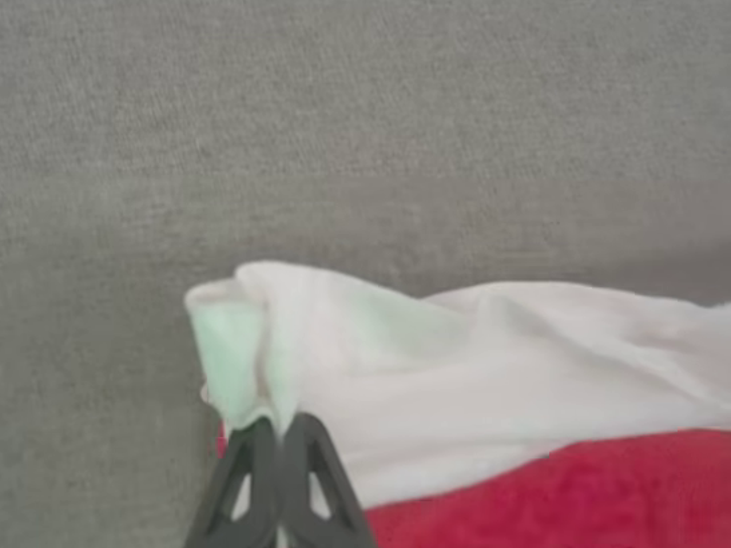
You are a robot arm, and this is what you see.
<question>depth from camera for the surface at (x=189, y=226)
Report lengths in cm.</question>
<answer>Roughly 22.6cm from the viewpoint.</answer>
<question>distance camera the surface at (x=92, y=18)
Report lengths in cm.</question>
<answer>Approximately 24.5cm.</answer>
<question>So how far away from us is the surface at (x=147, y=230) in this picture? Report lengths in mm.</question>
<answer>It's 221mm away.</answer>
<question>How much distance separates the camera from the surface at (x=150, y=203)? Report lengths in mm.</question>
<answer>225mm or so.</answer>
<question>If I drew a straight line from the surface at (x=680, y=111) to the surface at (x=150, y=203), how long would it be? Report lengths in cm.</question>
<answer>24.5cm or so.</answer>
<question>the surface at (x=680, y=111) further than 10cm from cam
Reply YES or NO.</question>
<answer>YES.</answer>
